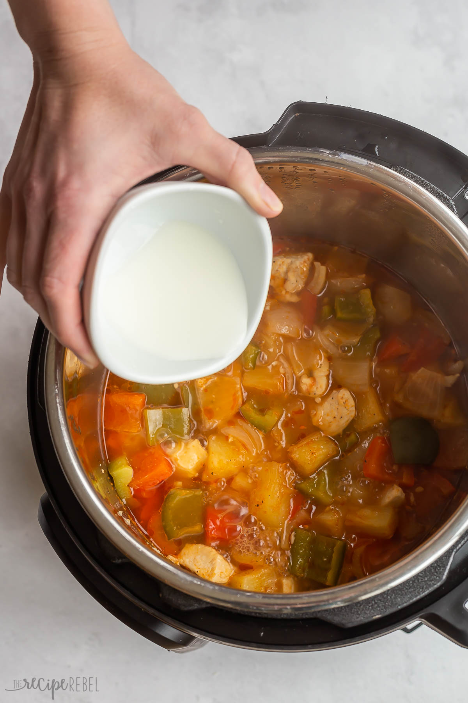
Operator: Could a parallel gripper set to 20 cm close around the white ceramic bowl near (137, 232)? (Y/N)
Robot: Y.
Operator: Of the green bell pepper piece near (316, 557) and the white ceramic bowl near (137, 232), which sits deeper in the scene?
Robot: The green bell pepper piece.
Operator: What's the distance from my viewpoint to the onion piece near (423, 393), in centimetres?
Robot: 44.0 cm.
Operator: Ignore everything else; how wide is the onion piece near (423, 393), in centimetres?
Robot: 2.7 cm.
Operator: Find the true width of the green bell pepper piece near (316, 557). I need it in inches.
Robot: 1.0 in.
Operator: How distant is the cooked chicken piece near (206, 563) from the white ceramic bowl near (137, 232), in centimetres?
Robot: 18.4 cm.
